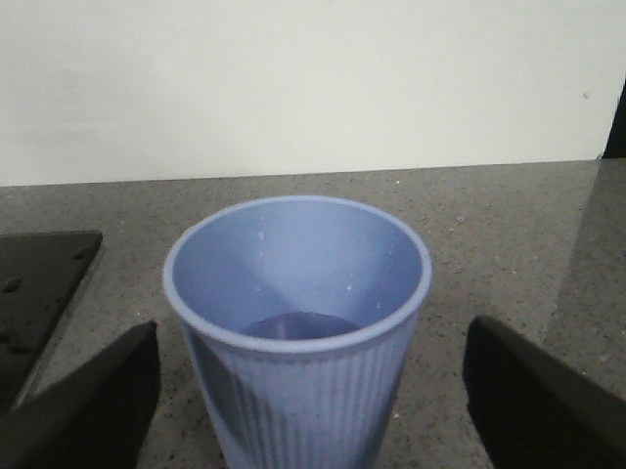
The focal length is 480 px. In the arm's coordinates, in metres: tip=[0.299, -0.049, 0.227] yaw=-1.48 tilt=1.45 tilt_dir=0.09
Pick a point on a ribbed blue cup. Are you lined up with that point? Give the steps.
Ribbed blue cup: at (299, 392)
Where the gripper would land, going straight down: (319, 358)
Gap right in the picture ≈ -0.006 m
Gap up in the picture ≈ 0.006 m (measured in the arm's xy plane; from this camera angle, the point appears below the landing spot)
Picture right, in the arm's axes = (cos(yaw), sin(yaw)) = (cos(-1.48), sin(-1.48)) = (0.091, -0.996)
Picture up, in the arm's axes = (-sin(yaw), cos(yaw)) = (0.996, 0.091)
Move = gap right · picture right + gap up · picture up = -0.006 · (0.091, -0.996) + 0.006 · (0.996, 0.091) = (0.005, 0.007) m
New position = tip + move = (0.299, -0.049) + (0.005, 0.007) = (0.304, -0.042) m
Length of the move = √(0.005² + 0.007²) = 0.009 m
Lined up (within 0.02 m)? 0.009 < 0.02, so yes
